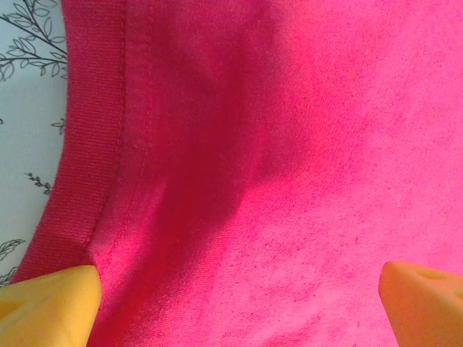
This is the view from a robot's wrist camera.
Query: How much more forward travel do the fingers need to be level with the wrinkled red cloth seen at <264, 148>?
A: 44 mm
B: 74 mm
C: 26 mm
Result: A
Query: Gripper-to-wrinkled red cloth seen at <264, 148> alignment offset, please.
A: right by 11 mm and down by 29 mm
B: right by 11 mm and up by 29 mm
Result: B
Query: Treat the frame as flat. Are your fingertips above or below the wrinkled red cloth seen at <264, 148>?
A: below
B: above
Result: A
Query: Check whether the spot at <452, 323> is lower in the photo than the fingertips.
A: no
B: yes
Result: B
